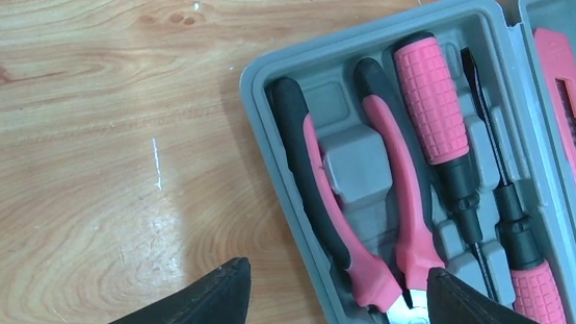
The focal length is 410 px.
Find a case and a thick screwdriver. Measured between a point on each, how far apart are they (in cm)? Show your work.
Case: at (569, 2), depth ~ 20.1 cm
Thick screwdriver: at (423, 75), depth ~ 17.4 cm
Difference in the image plane ~ 9.2 cm
Depth difference = 20.1 - 17.4 = 2.7 cm
Distance = sqrt(difference in the image plane**2 + depth difference**2) = sqrt(9.2**2 + 2.7**2) = 9.6 cm
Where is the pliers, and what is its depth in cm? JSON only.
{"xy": [375, 287], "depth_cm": 18.6}
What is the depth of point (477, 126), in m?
0.18
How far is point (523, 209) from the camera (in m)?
0.20
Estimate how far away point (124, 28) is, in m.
0.17
